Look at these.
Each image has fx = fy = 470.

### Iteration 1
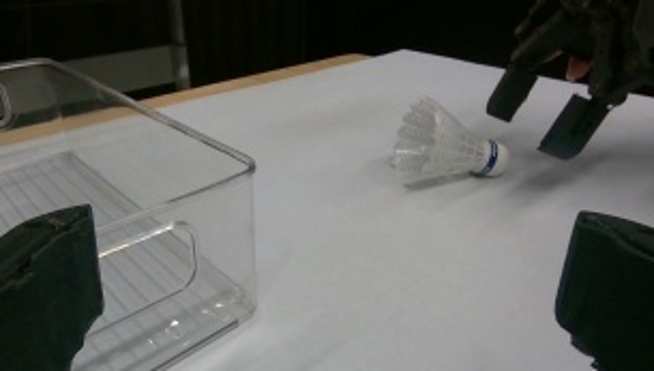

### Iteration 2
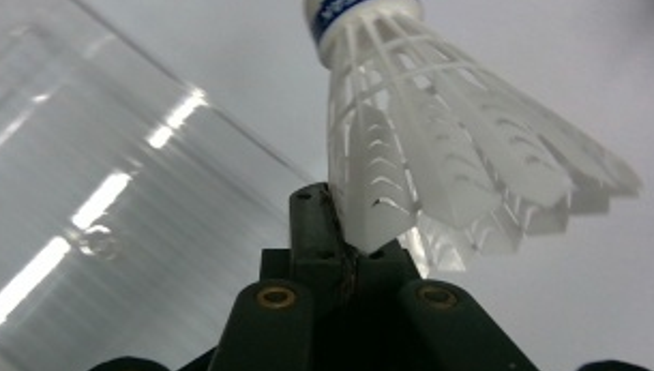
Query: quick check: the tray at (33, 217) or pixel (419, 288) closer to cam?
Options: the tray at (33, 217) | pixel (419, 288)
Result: pixel (419, 288)
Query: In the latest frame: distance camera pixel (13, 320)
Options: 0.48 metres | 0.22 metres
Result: 0.22 metres
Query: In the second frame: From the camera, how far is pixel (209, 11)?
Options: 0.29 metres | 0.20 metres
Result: 0.29 metres
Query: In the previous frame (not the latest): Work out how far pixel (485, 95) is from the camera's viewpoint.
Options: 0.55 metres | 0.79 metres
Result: 0.55 metres
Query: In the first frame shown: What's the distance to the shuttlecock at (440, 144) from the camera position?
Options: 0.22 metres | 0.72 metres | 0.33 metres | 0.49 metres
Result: 0.33 metres
